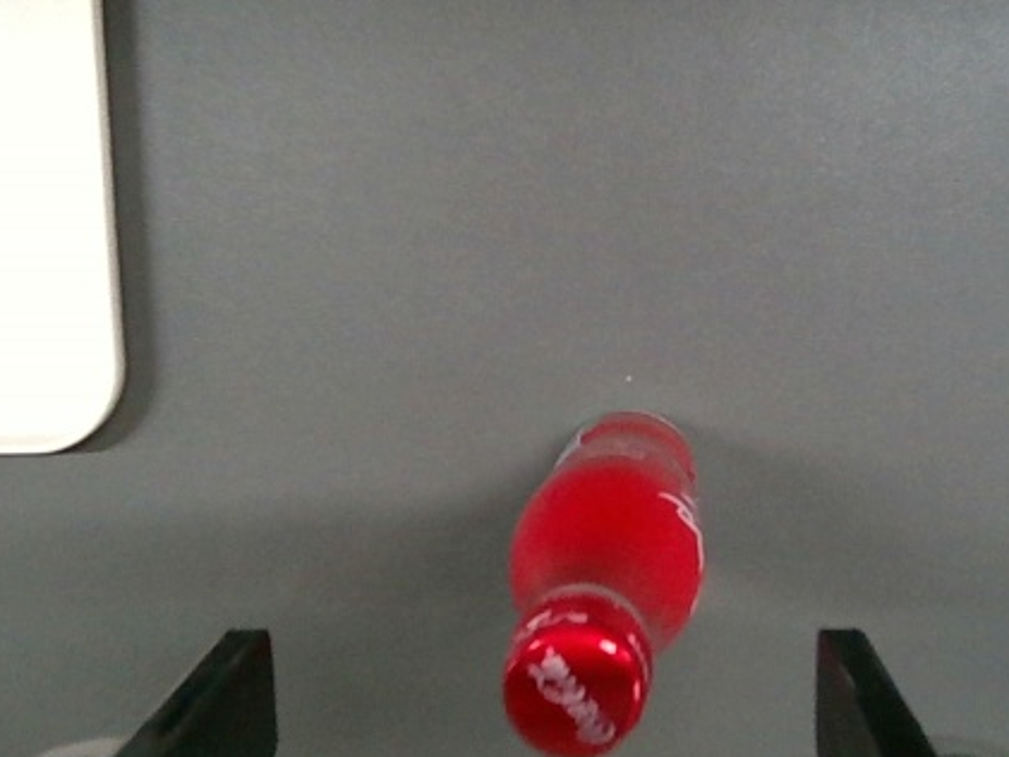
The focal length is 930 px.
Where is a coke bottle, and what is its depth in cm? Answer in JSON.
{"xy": [607, 566], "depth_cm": 20.1}
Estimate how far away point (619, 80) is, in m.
0.334
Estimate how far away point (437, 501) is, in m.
0.345
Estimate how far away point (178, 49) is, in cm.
34.3
